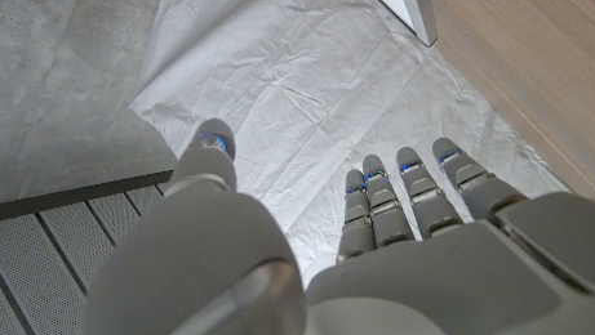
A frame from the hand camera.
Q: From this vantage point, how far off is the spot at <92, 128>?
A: 136.1cm
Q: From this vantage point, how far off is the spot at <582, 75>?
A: 22.4cm
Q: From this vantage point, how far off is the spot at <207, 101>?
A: 101.0cm
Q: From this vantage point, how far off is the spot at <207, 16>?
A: 97.8cm
